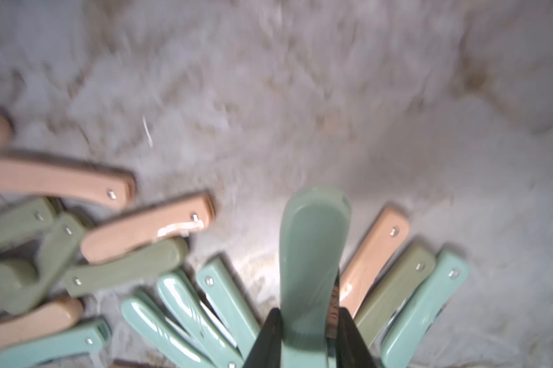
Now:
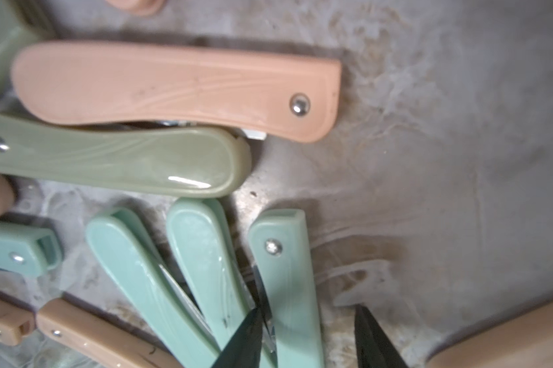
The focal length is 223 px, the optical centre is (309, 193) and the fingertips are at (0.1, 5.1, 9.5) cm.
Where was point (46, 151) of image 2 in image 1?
[97, 277]
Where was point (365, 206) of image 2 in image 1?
[246, 244]
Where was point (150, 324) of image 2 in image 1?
[165, 354]
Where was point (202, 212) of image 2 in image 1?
[172, 277]
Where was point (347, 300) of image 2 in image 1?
[263, 296]
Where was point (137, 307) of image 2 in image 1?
[155, 345]
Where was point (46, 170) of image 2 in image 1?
[98, 286]
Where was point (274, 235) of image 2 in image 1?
[207, 273]
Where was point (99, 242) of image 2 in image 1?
[129, 312]
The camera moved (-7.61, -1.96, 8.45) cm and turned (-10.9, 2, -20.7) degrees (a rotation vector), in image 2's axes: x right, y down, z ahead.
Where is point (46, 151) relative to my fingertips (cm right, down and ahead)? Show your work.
Same point in image 1: (97, 277)
Lens distortion: small
Corrected for the turn = (97, 277) rotated by (10.9, -2, 20.7) degrees = (77, 153)
Disparity in x = 77 - 46 = 31 px
Pixels from centre = 77 - 309 = -232 px
Depth = (focal length × move right - pixels from centre × move ahead) / disparity = (223 × (-7.61) - (-232) × 8.45) / 31 = (-1697.03 - (-1960.4)) / 31 = 263.37 / 31 = 8.5 cm
Right of the camera = (x - centre x) × depth / focal length = (46 - 309) × 8.5 / 223 = -10.0 cm
Down from the camera = (y - centre y) × depth / focal length = (151 - 193) × 8.5 / 223 = -1.6 cm
From the fingertips = (right, down, depth) - fingertips = (-10.0, -1.6, 8.5) - (0.1, 5.1, 9.5) = (-10.1, -6.7, -1.0) cm
Is that point where the fingertips would close? no
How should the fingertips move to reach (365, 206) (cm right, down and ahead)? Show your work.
Same point in image 1: (246, 244)
Lens distortion: small
Corrected for the turn = (246, 244) rotated by (10.9, -2, 20.7) degrees = (232, 175)
Disparity in x = 232 - 365 = -133 px
Pixels from centre = 232 - 309 = -77 px
Depth = (focal length × move right - pixels from centre × move ahead) / disparity = (223 × (-7.61) - (-77) × 8.45) / (-133) = (-1697.03 - (-650.65)) / (-133) = -1046.38 / (-133) = 7.9 cm
Right of the camera = (x - centre x) × depth / focal length = (365 - 309) × 7.9 / 223 = 2.0 cm
Down from the camera = (y - centre y) × depth / focal length = (206 - 193) × 7.9 / 223 = 0.5 cm
From the fingertips = (right, down, depth) - fingertips = (2.0, 0.5, 7.9) - (0.1, 5.1, 9.5) = (1.9, -4.6, -1.6) cm
Is that point where the fingertips would close? no
